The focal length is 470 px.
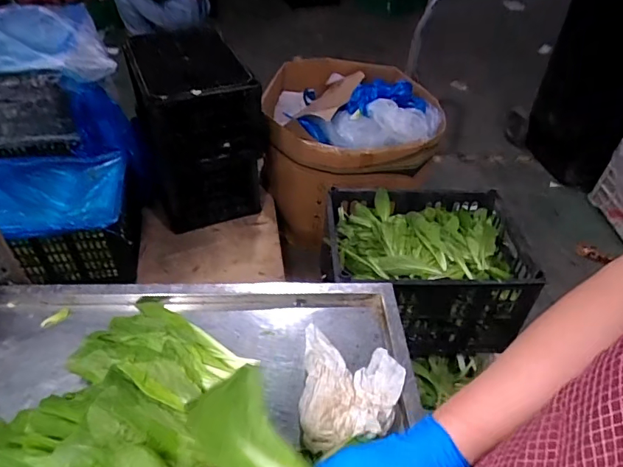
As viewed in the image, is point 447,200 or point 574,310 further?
point 447,200

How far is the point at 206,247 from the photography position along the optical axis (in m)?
1.493

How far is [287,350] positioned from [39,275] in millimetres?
983

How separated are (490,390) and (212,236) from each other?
1.231m

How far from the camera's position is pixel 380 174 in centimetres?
147.9

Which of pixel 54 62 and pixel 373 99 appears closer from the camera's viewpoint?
pixel 54 62

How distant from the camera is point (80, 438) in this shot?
0.435 m

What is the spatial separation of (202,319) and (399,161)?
3.297ft

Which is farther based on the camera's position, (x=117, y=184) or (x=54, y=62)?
(x=117, y=184)

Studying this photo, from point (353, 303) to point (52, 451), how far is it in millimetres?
392

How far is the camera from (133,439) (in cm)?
45.0

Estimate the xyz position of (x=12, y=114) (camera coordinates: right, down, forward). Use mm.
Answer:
(-773, -308, 1206)

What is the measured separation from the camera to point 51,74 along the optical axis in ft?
3.799

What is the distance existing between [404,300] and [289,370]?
1.604ft

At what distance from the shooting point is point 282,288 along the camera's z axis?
0.653m

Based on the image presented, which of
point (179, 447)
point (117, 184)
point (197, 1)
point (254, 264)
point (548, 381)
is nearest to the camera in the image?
point (548, 381)

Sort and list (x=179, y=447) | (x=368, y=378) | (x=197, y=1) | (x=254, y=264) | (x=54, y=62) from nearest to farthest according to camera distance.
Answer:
(x=179, y=447) → (x=368, y=378) → (x=54, y=62) → (x=254, y=264) → (x=197, y=1)

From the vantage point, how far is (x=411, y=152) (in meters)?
1.440

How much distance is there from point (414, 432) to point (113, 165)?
119.9 centimetres

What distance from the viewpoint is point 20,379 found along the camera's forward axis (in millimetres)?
553

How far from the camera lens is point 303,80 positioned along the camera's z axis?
1587mm

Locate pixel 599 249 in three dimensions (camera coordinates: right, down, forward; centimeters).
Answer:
(104.4, 5.7, 169.3)

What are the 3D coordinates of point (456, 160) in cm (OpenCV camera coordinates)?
(60.4, -30.7, 194.8)
